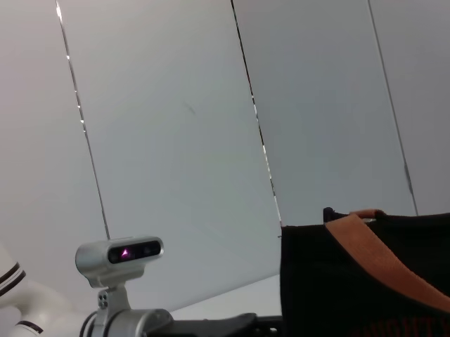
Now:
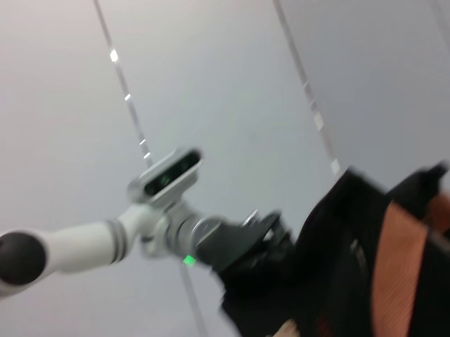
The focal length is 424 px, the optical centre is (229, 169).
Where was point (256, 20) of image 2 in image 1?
out of view
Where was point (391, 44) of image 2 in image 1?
[341, 34]
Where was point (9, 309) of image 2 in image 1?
out of view
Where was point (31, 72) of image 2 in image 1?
out of view
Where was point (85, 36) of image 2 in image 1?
out of view
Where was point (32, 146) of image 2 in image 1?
out of view
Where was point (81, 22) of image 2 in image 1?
out of view
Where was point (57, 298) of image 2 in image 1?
out of view
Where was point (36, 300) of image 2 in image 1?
out of view
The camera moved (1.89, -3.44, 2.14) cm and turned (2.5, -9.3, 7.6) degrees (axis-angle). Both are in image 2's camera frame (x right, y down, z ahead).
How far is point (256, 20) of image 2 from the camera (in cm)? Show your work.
In image 1: out of view, so can't triangulate
Depth ~ 100.2 cm
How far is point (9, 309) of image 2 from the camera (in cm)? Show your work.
In image 1: out of view, so can't triangulate
Depth ~ 78.9 cm
